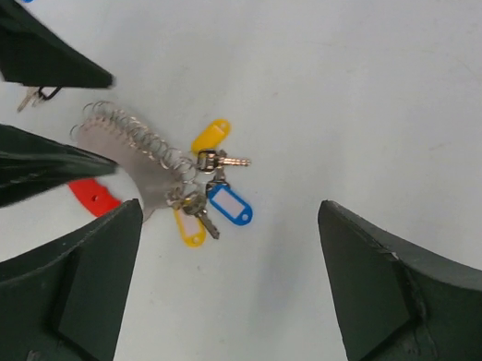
<question>need width of the blue tag at x=222, y=197
No need to be exact.</question>
<answer>2 centimeters</answer>
<question>How long is the blue tag at x=222, y=197, measured along its longest visible side?
Options: 10 centimeters | 5 centimeters | 19 centimeters</question>
<answer>5 centimeters</answer>
